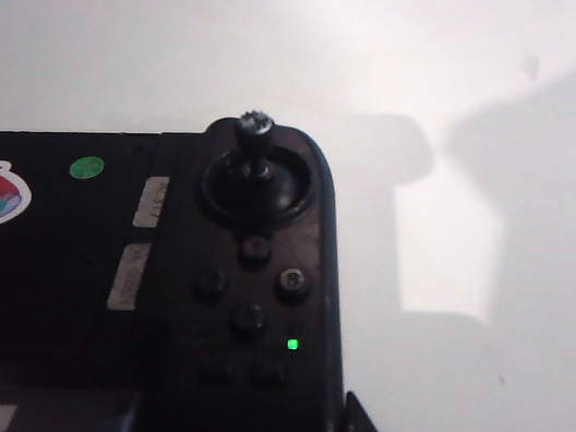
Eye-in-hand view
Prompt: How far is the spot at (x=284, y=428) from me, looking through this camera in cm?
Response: 9.3 cm.

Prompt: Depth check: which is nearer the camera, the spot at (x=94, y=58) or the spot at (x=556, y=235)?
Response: The spot at (x=556, y=235).

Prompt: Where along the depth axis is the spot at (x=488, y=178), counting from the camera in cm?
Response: 18.4 cm.

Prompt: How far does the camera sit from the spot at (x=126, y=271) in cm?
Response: 12.8 cm.

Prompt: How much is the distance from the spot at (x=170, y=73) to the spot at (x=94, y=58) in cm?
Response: 3.7 cm.

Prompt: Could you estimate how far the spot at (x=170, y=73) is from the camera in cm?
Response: 21.9 cm.

